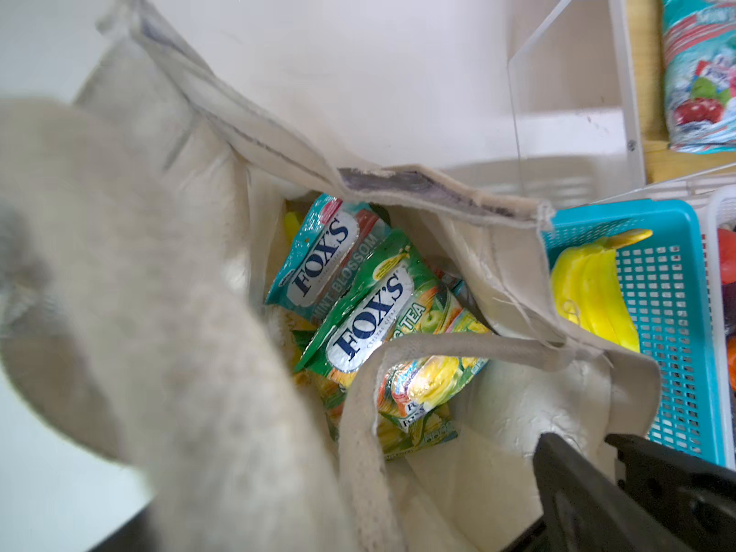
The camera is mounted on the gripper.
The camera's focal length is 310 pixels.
Can you tell how far the green packet at pixel (374, 311) is from the camera?
a: 0.24 m b: 0.11 m c: 0.05 m d: 0.03 m
=> a
Which one is closer to the lens, the bananas at pixel (590, 286) or the teal packet at pixel (324, 249), in this image?
a: the teal packet b: the bananas
=> a
Does pixel (565, 120) lie farther from the camera than pixel (38, 71)?
a: Yes b: No
=> a
What's the camera depth reading for pixel (658, 462)?
a: 0.05 m b: 0.11 m
=> b
Could you estimate how far pixel (419, 360) is from the camera?
a: 0.15 m b: 0.06 m c: 0.09 m d: 0.24 m
=> d
Camera-wise, pixel (598, 138) or pixel (560, 459), which is closer?
a: pixel (560, 459) b: pixel (598, 138)
=> a
For this image, determine the depth of pixel (472, 361).
a: 0.12 m b: 0.25 m c: 0.06 m
=> b
